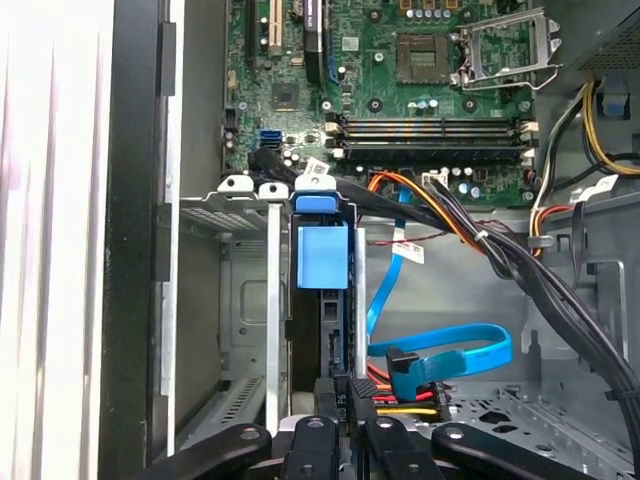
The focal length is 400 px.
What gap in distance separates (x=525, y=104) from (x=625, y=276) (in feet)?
0.521

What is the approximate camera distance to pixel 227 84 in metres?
0.314

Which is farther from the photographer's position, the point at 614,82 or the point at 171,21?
the point at 614,82

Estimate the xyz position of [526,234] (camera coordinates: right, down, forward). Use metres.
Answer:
(0.164, -0.008, 0.310)

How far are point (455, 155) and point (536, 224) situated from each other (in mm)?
77

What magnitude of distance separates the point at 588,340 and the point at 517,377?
0.138 metres

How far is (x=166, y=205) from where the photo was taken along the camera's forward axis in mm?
159

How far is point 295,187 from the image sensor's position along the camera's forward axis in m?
0.169

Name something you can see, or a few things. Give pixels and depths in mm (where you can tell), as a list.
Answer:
- disk (322, 262): 166 mm
- metal drive cage (241, 214)

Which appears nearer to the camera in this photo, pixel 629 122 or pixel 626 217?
pixel 626 217

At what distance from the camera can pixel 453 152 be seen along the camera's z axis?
0.939ft

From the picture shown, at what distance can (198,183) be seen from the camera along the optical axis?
0.232m

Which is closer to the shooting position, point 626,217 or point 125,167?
point 125,167

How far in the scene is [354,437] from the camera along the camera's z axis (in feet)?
0.423

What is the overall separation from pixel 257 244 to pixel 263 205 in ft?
0.467

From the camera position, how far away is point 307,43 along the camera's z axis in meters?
0.251

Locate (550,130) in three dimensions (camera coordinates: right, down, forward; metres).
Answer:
(0.188, -0.092, 0.317)

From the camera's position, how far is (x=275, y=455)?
0.103m
